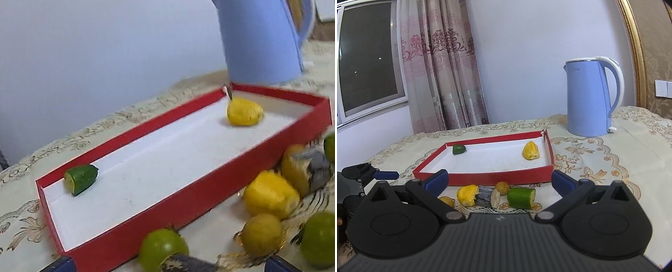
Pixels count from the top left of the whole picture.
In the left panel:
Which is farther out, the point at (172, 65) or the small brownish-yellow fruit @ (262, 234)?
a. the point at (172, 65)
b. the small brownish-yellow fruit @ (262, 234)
a
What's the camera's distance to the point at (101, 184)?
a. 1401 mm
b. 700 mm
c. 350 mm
c
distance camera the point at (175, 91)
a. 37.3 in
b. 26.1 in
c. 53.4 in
b
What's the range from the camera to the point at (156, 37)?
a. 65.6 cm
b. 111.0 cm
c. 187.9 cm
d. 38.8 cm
b
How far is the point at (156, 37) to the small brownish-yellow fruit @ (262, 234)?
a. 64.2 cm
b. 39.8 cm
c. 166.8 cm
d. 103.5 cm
d
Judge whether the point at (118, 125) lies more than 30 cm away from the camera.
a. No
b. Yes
b
